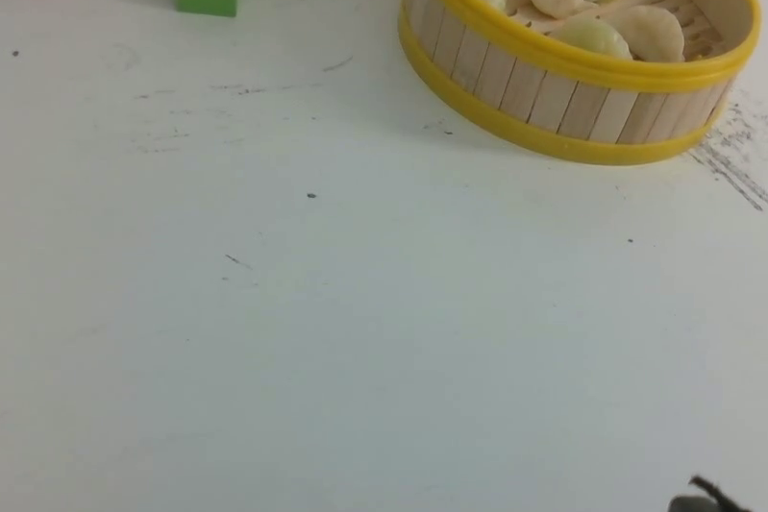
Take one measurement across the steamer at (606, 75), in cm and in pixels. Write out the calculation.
Physical span ≈ 19.1 cm
Opposite edges: (417, 75), (737, 75)
Span in pixels = 737 - 417 = 320 px
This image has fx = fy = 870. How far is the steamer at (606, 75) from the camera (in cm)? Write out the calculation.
Distance from the camera = focal length × physical span / span in pixels = 870 × 19.1 / 320 = 51.9 cm
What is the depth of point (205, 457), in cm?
34.2
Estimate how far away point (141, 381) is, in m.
0.36
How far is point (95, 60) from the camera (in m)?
0.48
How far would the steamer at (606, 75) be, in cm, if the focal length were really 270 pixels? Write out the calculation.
Distance from the camera = focal length × physical span / span in pixels = 270 × 19.1 / 320 = 16.1 cm
